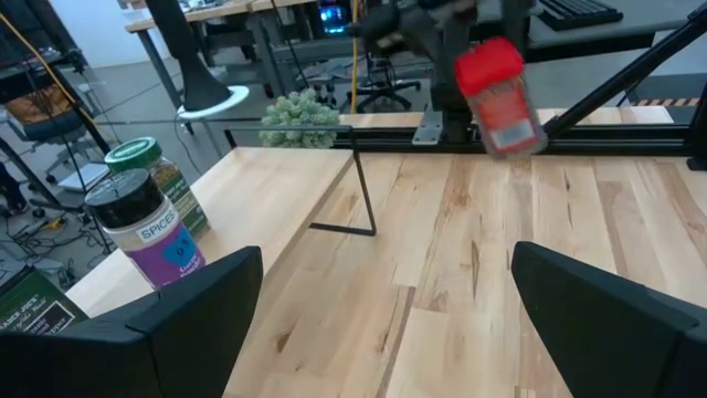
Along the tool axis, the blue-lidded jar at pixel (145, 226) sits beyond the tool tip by 5.2 in.
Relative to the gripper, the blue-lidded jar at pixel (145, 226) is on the left.
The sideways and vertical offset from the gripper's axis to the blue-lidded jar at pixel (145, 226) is 6.3 in left and 1.8 in down.
